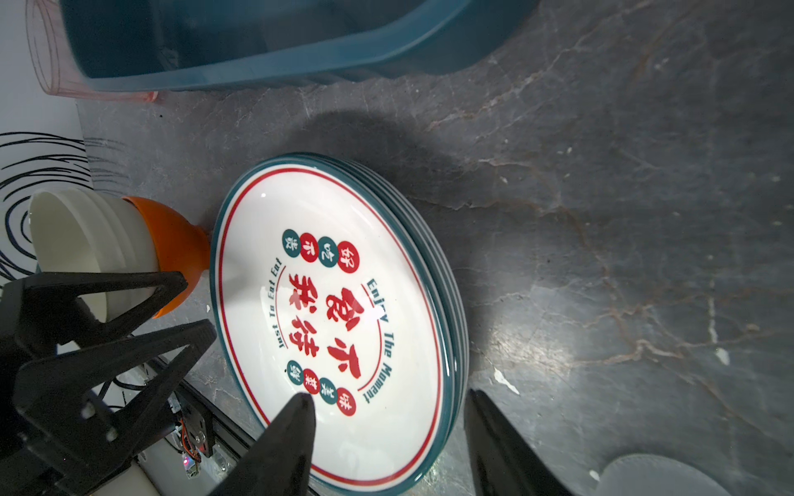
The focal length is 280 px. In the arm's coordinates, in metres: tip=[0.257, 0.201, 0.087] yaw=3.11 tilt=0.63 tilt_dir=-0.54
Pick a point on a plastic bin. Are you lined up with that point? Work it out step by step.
Plastic bin: at (144, 45)
Spot straight below the gripper: (433, 347)
Offset right in the image ≈ -0.281 m
Offset up in the image ≈ 0.189 m
Image right, in the arm's axes = (cos(yaw), sin(yaw)) = (cos(3.11), sin(3.11)) = (-1.000, 0.032)
Image up, in the arm's axes = (-sin(yaw), cos(yaw)) = (-0.032, -1.000)
Move = offset right × image right + offset up × image up = -0.281 × (-1.000, 0.032) + 0.189 × (-0.032, -1.000) = (0.275, -0.198) m
New position = tip + move = (0.257, 0.201) + (0.275, -0.198) = (0.532, 0.003) m
Length of the move = √(0.275² + (-0.198)²) = 0.339 m
Lined up (within 0.02 m)? 0.339 ≥ 0.02, so no
